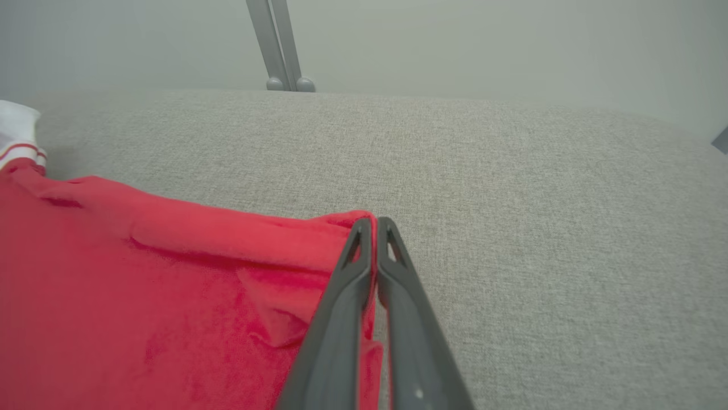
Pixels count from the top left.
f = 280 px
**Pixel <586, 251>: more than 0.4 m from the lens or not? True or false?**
False.

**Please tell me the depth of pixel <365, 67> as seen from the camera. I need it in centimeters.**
58.1

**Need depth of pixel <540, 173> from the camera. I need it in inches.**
8.3

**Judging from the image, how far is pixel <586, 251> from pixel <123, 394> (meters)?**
0.250

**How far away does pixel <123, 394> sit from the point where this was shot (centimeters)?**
11.7

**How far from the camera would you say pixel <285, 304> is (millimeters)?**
129

